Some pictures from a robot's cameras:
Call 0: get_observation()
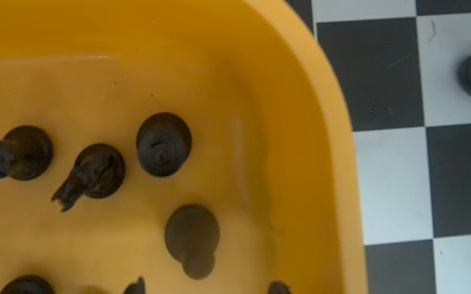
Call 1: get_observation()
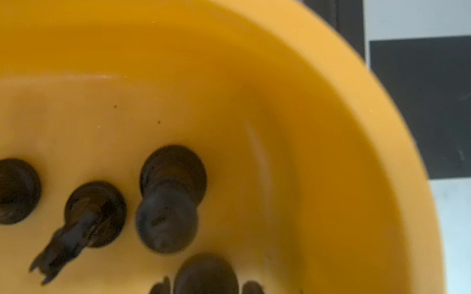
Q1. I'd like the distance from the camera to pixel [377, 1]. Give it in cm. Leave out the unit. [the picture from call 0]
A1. 13

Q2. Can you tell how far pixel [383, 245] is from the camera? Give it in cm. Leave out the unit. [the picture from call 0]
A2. 14

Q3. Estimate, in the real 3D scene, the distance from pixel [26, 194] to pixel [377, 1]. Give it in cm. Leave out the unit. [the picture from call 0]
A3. 14

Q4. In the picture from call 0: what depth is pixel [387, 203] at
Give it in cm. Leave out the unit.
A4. 14

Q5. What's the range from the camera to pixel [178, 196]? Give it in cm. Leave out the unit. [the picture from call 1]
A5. 8

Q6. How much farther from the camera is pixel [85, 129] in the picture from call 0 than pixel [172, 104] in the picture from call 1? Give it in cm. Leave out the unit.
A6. 2

